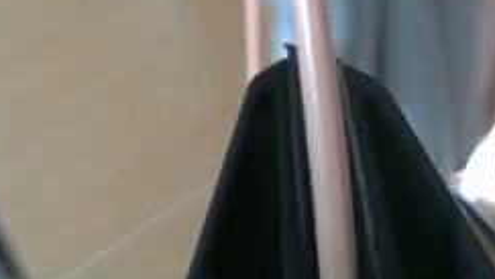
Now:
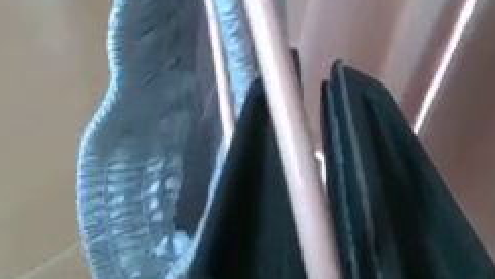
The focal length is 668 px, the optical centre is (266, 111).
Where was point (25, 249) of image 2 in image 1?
[159, 189]
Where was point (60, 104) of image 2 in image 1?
[177, 55]
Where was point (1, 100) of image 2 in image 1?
[123, 56]
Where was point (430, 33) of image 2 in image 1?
out of view
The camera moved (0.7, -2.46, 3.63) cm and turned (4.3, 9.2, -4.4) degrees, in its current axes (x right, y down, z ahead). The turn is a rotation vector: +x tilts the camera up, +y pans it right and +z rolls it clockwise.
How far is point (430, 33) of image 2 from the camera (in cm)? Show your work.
In image 1: out of view, so can't triangulate
Depth ≈ 79.8 cm
